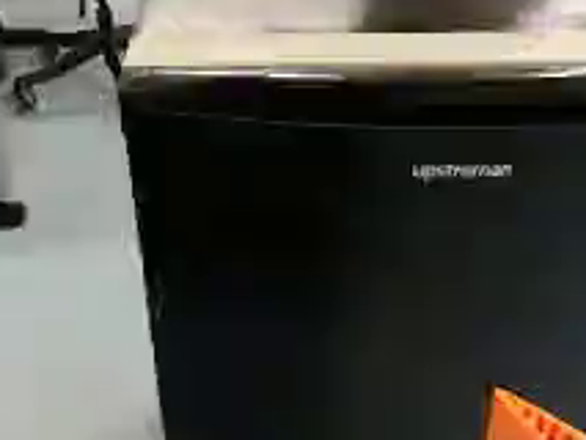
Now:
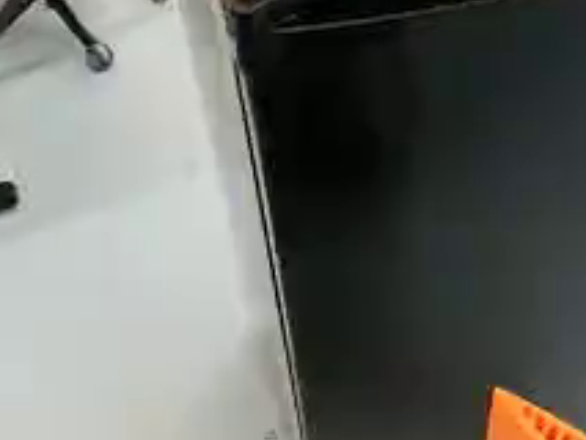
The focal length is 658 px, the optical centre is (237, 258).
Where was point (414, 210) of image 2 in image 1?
[252, 268]
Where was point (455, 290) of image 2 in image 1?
[290, 346]
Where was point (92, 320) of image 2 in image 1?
[51, 337]
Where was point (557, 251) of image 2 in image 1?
[375, 335]
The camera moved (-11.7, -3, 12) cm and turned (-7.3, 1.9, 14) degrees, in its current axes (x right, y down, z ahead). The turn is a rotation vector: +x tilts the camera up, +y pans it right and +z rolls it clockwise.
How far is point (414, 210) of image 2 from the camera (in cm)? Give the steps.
In image 1: (252, 268)
Lens distortion: small
Corrected for the turn = (252, 268) rotated by (7.3, -1.9, -14) degrees = (222, 183)
Parallax in x = 222 - 414 = -192 px
Pixels from centre = 222 - 237 = -15 px
Depth = (focal length * move right - pixels from centre * move ahead) / parallax = (658 * (-11.7) - (-15) * 12) / (-192) = (-7698.6 - (-180)) / (-192) = -7518.6 / (-192) = 39.2 cm
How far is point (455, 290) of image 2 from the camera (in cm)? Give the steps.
In image 1: (290, 346)
Lens distortion: small
Corrected for the turn = (290, 346) rotated by (7.3, -1.9, -14) degrees = (277, 250)
Parallax in x = 277 - 455 = -178 px
Pixels from centre = 277 - 237 = 40 px
Depth = (focal length * move right - pixels from centre * move ahead) / parallax = (658 * (-11.7) - 40 * 12) / (-178) = (-7698.6 - 480) / (-178) = -8178.6 / (-178) = 45.9 cm
